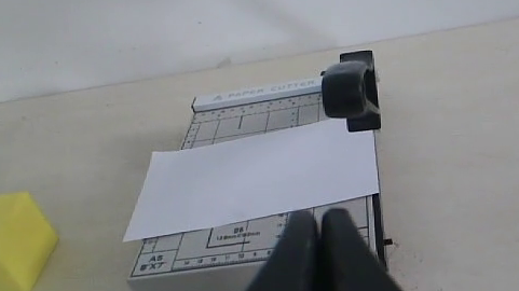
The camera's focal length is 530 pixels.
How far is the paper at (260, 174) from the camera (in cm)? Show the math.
Real size ≈ 20.5 cm
Endpoints: (139, 197), (375, 154)
Apparent size = √((375 - 139)² + (197 - 154)²) = 240 px
Depth = focal length · real size / apparent size = 530 · 20.5 / 240 = 45.3 cm
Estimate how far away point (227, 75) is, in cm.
69.2
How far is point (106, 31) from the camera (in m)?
0.69
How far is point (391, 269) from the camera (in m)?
0.39
